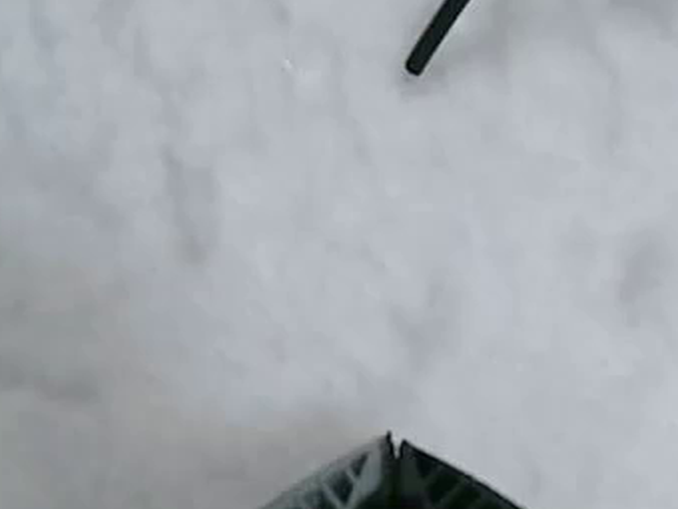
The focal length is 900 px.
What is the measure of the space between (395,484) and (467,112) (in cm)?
5.4

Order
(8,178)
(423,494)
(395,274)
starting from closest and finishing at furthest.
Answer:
(423,494)
(395,274)
(8,178)

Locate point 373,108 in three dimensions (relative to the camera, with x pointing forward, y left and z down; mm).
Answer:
(136, -5, -22)

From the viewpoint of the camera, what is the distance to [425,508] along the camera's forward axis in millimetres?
109

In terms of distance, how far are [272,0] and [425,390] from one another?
0.06m

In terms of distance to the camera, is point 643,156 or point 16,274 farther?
point 16,274

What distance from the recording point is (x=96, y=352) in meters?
0.14

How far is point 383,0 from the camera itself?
0.452ft

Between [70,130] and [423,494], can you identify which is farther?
[70,130]

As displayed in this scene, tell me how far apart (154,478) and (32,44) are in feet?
0.24

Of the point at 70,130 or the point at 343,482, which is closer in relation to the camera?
the point at 343,482

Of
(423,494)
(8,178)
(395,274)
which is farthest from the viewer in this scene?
(8,178)

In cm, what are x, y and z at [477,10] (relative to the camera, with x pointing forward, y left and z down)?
(13.3, -2.0, -3.6)

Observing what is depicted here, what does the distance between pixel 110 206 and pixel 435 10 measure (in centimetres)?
5.8

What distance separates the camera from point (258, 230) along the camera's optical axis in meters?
0.14

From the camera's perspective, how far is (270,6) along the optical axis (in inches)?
5.63

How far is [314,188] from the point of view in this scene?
137mm

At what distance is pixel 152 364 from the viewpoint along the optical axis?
5.54 inches

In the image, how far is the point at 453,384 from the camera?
0.418ft

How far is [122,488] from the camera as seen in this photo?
0.14 metres

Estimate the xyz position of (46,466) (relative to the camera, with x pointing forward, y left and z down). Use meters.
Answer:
(0.143, 0.044, 0.032)

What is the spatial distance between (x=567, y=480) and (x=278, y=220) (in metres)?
0.06

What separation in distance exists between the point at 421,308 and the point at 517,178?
23 millimetres
